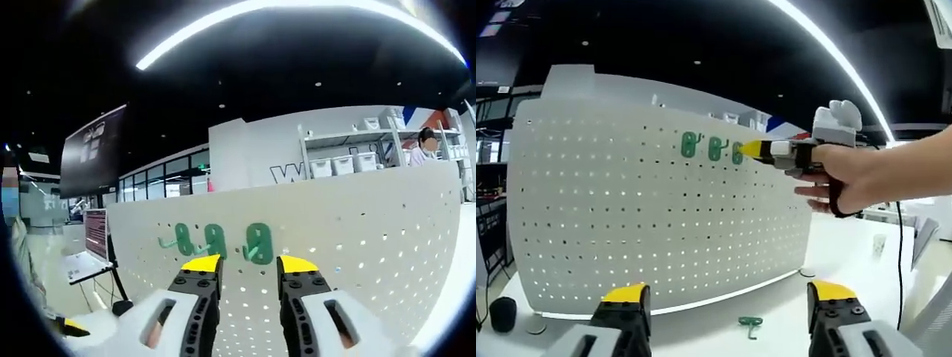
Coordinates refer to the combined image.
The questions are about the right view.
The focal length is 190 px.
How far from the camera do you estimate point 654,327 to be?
24.9cm

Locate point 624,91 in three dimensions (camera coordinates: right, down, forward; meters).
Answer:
(-1.346, -1.322, 2.464)

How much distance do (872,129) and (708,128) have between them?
212.92 inches

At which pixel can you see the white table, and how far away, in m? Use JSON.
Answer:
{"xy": [715, 356], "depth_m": 0.192}

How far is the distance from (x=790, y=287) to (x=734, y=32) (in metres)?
2.50

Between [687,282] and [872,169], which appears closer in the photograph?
[872,169]

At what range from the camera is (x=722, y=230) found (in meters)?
0.36

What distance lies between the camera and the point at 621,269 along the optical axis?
0.867 feet

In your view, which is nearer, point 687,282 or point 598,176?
point 598,176

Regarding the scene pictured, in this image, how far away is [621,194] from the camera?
0.27 metres

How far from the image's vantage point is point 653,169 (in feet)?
0.96

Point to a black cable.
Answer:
(898, 256)

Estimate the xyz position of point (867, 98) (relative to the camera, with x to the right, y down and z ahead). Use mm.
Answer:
(2477, -1410, 2237)

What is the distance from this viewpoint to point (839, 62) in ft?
5.51

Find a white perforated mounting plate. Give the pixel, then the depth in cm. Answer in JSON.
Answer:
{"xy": [652, 219], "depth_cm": 29.3}

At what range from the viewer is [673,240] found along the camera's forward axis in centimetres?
31.3

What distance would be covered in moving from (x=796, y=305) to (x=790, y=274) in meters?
0.17

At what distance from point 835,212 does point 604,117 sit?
36.5cm

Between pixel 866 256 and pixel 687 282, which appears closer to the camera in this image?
pixel 687 282

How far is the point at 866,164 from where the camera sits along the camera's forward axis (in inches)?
6.62
